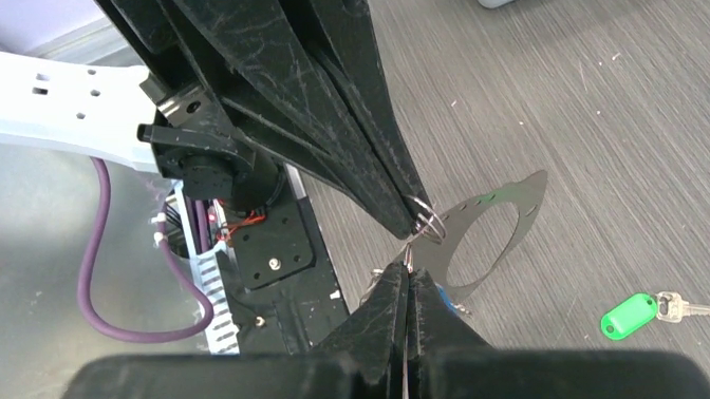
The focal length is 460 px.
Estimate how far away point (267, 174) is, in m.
0.408
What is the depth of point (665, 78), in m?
0.437
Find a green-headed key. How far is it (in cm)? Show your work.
Position in the image: (635, 311)
Edge pixels: (603, 333), (654, 299)
Size in the image = √((654 - 603)² + (333 - 299)²) = 61 px
Physical size ≈ 5.0 cm
Depth = focal length × physical size / size in the image = 460 × 5.0 / 61 = 37.7 cm
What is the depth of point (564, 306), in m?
0.379
